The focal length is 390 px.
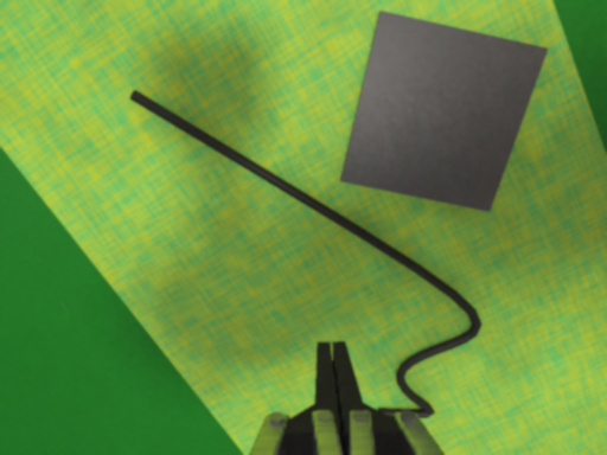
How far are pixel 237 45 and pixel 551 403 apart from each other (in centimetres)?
33.0

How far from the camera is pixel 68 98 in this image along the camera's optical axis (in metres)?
0.230

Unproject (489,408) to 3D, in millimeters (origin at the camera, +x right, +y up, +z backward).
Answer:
(139, -136, -292)

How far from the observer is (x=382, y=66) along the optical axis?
0.717 ft

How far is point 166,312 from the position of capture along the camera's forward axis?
272 millimetres

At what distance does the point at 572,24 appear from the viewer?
216mm

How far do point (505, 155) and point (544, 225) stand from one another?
5.6 cm

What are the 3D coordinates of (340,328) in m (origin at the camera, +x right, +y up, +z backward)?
(0.026, -0.071, -0.274)

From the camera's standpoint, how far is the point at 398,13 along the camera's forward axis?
214 mm

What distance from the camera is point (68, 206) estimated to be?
0.250 m

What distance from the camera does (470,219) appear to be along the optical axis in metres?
0.249

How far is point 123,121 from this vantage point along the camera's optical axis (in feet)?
0.766

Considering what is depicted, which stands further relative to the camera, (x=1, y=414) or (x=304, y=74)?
(x=1, y=414)

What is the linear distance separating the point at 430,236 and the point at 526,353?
4.59 inches

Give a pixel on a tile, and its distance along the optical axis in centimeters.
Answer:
(439,110), 22.5 centimeters

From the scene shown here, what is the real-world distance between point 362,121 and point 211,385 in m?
0.216

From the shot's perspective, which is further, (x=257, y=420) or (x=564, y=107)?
(x=257, y=420)

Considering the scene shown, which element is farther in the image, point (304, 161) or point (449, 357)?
point (449, 357)
